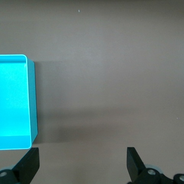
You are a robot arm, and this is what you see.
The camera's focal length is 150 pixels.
With the gripper as reference, the bin at (32, 99) sits to the left.
The gripper's remaining advance to be level with the bin at (32, 99) is 38 cm.
